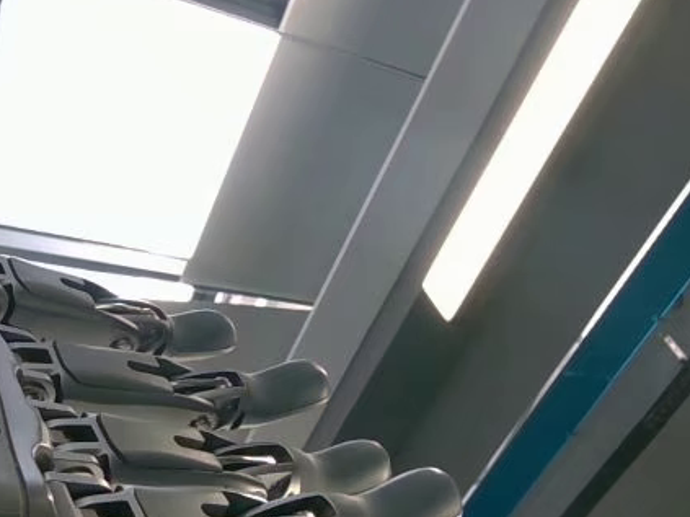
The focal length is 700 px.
The front-to-back separation from the spot at (521,144) back to the spot at (413,436) is eighty-nine centimetres.
Comparing how far the spot at (413,437) and the spot at (265,183) are from the camera, the nearer is the spot at (265,183).
The real-world distance between the spot at (619,110) and the spot at (521,144) is approximately forty-eight centimetres.
The distance between the lens and the spot at (614,219) is one hundred eighty-three centimetres.
